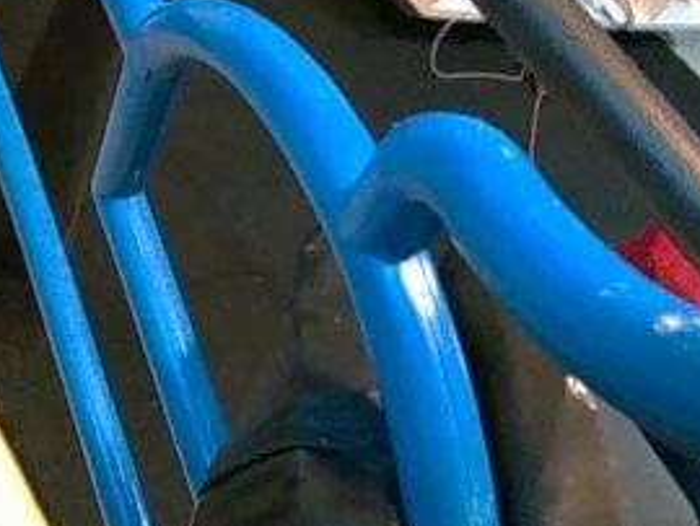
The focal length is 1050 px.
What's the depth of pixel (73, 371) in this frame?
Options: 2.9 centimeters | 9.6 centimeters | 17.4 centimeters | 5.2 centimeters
17.4 centimeters
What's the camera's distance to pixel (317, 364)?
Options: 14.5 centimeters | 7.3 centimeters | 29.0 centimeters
7.3 centimeters
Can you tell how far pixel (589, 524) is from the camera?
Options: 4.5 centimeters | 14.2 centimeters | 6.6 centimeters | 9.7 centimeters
6.6 centimeters
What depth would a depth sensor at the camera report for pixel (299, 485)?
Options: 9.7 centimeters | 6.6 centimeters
6.6 centimeters
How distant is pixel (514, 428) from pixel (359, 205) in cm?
1.8 centimeters
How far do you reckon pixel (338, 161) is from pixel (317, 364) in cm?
1.4 centimeters
